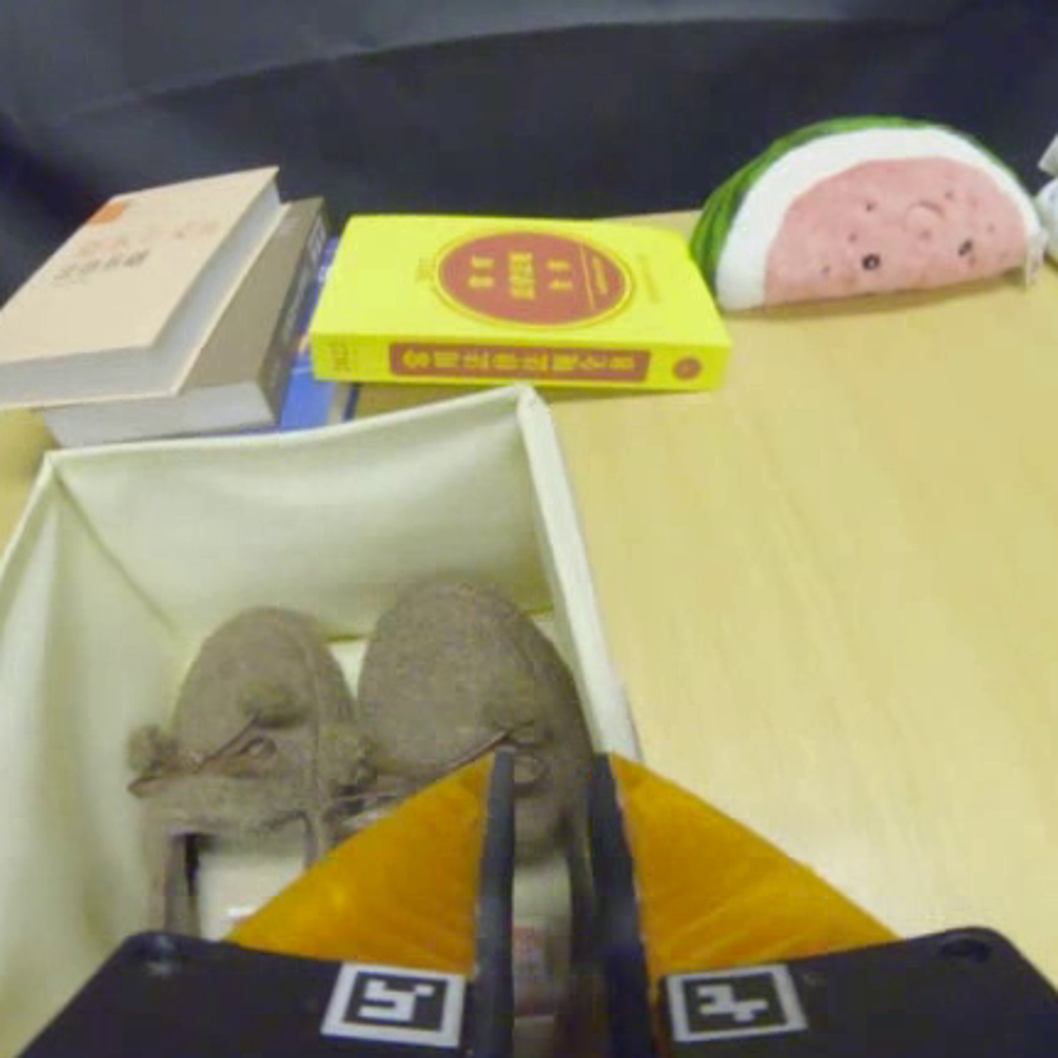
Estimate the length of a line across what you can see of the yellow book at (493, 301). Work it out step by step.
Real size ≈ 26.4 cm
Opposite edges: (323, 296), (717, 309)
Apparent size = √((717 - 323)² + (309 - 296)²) = 394 px
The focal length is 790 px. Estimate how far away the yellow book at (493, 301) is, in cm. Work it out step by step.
Distance = focal length · real size / apparent size = 790 · 26.4 / 394 = 52.9 cm
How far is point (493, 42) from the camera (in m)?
0.697
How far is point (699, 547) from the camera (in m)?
0.417
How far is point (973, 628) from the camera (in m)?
0.354
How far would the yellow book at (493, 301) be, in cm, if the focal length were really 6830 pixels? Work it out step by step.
Distance = focal length · real size / apparent size = 6830 · 26.4 / 394 = 457.6 cm
